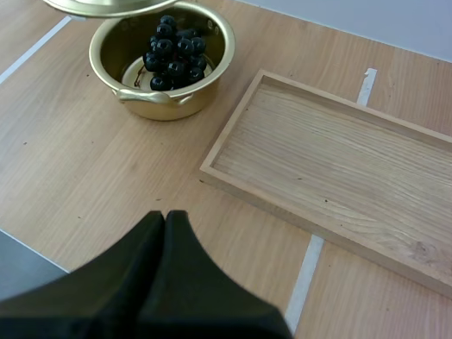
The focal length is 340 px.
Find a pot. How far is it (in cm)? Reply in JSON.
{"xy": [120, 40], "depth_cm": 42.7}
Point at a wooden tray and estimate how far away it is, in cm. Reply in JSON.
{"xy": [383, 185], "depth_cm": 34.6}
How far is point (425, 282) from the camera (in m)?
0.294
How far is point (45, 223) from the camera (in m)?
0.340
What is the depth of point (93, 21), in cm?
52.0
